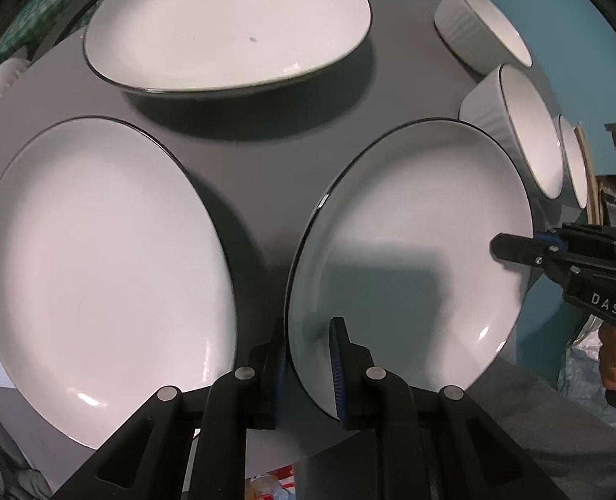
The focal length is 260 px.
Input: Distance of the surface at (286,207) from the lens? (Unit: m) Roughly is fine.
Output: Depth: 0.13m.
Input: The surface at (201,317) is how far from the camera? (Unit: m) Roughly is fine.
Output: Somewhere near 0.11m.
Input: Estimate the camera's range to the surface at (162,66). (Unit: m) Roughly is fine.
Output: Roughly 0.11m from the viewpoint.
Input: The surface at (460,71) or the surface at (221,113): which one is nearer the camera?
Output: I'd say the surface at (221,113).
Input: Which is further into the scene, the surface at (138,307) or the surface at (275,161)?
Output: The surface at (275,161) is further away.
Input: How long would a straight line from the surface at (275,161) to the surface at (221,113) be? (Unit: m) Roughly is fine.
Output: About 0.04m apart.
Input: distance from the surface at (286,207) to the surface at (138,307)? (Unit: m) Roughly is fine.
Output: Estimated: 0.09m.
